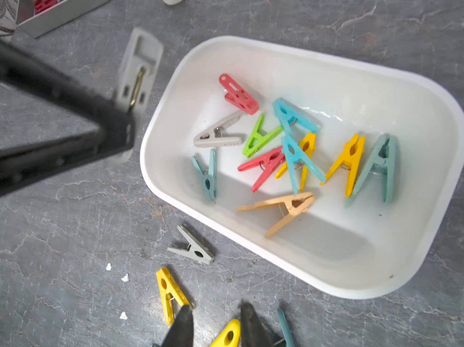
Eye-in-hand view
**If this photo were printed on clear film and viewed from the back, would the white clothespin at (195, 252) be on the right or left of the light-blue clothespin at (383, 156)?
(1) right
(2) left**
1

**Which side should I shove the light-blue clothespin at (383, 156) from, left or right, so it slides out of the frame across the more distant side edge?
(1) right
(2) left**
1

